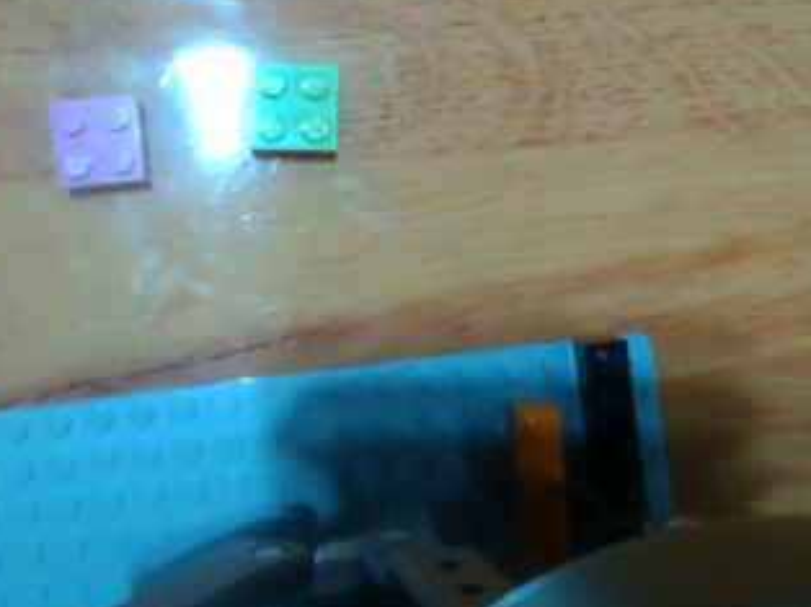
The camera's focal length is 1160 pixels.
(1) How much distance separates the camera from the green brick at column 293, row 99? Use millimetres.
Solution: The depth is 219mm.
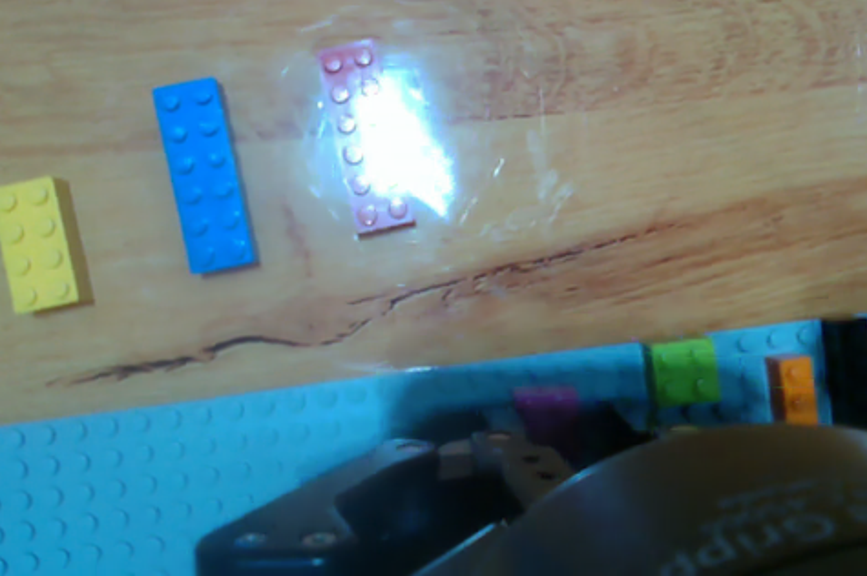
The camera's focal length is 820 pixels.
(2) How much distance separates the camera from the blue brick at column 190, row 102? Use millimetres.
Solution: The depth is 210mm.
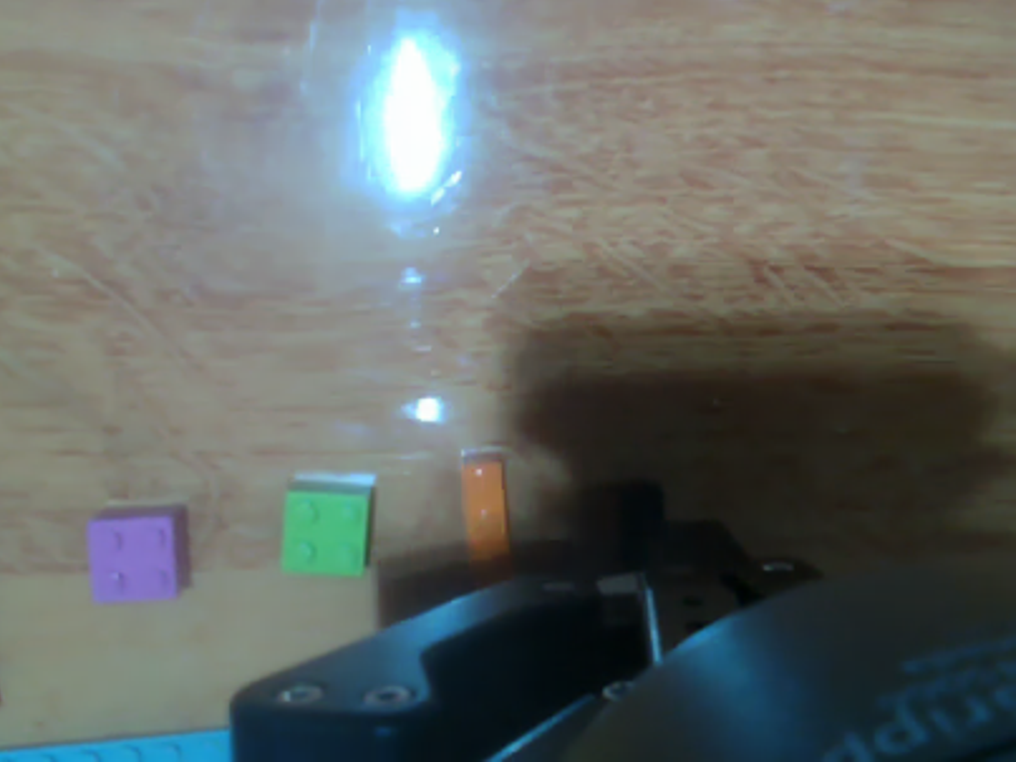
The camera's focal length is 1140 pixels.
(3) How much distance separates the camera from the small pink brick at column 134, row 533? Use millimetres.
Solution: The depth is 221mm.
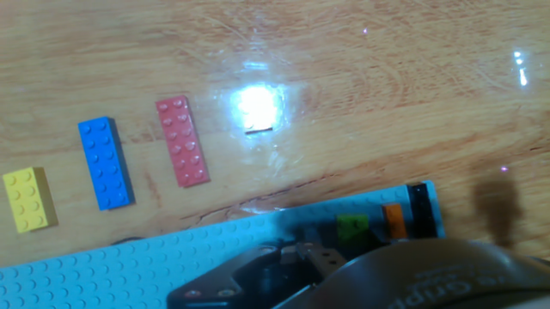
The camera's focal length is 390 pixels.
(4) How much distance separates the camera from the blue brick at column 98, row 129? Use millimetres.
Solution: The depth is 207mm.
